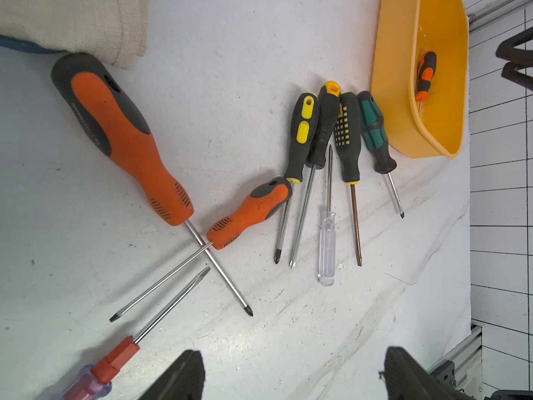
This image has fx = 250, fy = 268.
When the large orange-and-black screwdriver near (112,120) is pulled away from the green-handled screwdriver near (372,117), which side of the large orange-and-black screwdriver near (112,120) goes last, left or right? -> right
Which sideways error, right or left from the camera's view, does the large orange-and-black screwdriver near (112,120) have when the gripper is the reference? -> left
If I tell someone to run a cable straight from the camera to one object, which needs less cable, the large orange-and-black screwdriver near (112,120) or the green-handled screwdriver near (372,117)? -> the large orange-and-black screwdriver
Towing the large orange-and-black screwdriver near (112,120) and the green-handled screwdriver near (372,117) away from the lens together, is the green-handled screwdriver near (372,117) the trailing one? -> no
Should an alarm that triggers when the green-handled screwdriver near (372,117) is left of the gripper in the camera view stay silent? -> yes
